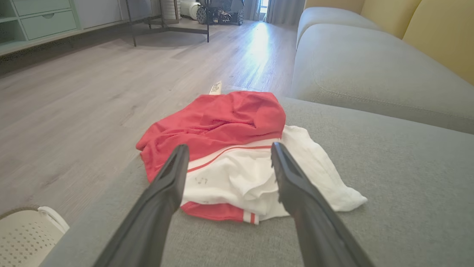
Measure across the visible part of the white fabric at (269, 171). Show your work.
Real span ~ 8.8 cm
Edges: (265, 140), (276, 216)
Span in pixels = sqrt((276 - 265)**2 + (216 - 140)**2) = 77 px
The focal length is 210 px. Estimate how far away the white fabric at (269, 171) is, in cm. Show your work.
Depth = focal length * real span / span in pixels = 210 * 8.8 / 77 = 24.0 cm
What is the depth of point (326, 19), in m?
1.597
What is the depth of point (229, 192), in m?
0.210
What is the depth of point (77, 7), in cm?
161.7
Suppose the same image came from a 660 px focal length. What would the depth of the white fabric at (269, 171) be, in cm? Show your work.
Depth = focal length * real span / span in pixels = 660 * 8.8 / 77 = 75.4 cm
